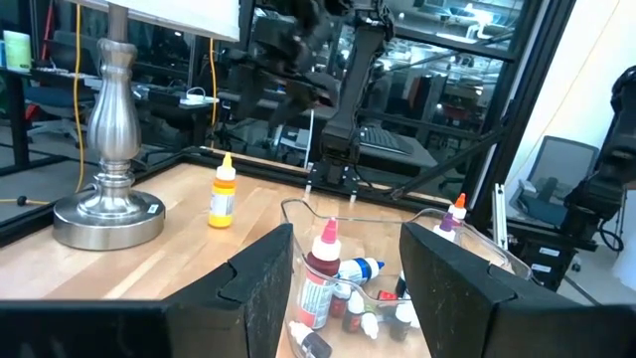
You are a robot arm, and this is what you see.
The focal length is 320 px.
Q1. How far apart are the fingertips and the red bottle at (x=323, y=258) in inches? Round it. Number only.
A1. 8

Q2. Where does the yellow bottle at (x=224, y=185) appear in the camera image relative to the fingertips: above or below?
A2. Above

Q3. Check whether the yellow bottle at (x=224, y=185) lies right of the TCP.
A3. Nope

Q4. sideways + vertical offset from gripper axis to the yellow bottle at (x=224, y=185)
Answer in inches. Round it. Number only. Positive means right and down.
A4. -6, 4

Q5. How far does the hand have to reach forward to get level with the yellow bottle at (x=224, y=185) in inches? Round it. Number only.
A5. 14

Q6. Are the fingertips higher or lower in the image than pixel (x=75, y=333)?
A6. Higher

